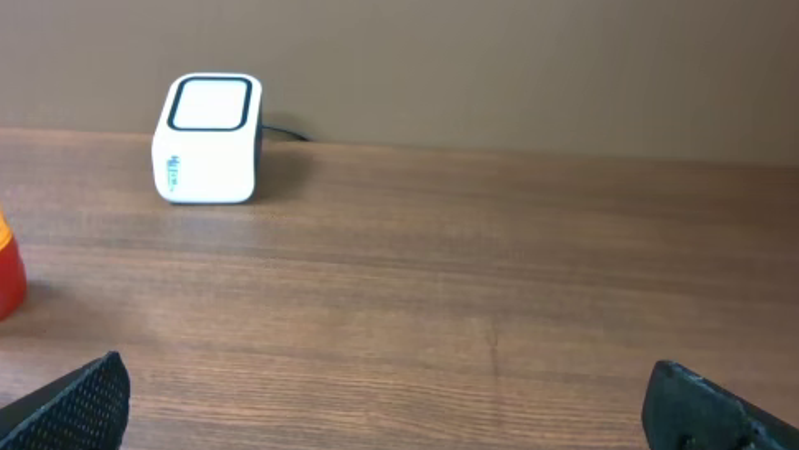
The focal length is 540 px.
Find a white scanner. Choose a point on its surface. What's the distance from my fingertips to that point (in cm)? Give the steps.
Where the fingertips would meet: pixel (385, 385), depth ≈ 9.5 cm
White scanner: pixel (206, 134), depth ≈ 47.9 cm
Ahead = object depth - fingertip depth = 47.9 - 9.5 = 38.4 cm
Right of the fingertips ≈ -16.2 cm
Down from the fingertips ≈ -8.4 cm
Total distance = sqrt(ahead^2 + right^2 + down^2) = sqrt(38.4^2 + (-16.2)^2 + (-8.4)^2) = 42.5 cm
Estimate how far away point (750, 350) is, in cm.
35.7
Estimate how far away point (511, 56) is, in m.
0.583
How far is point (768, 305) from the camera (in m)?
0.400
